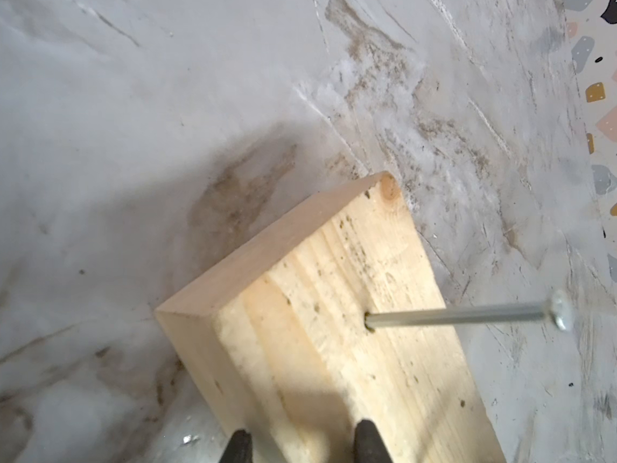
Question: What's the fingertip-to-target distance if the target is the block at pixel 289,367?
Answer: 26 millimetres

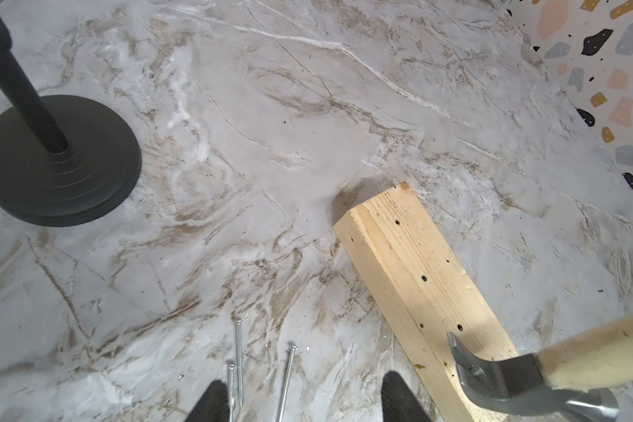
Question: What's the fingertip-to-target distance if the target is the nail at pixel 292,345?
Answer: 164 millimetres

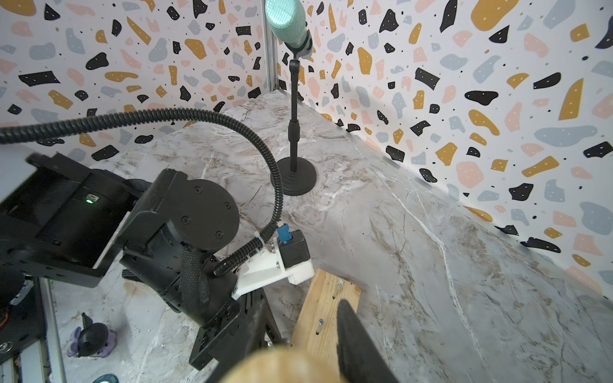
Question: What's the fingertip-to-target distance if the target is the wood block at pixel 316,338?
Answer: 252 millimetres

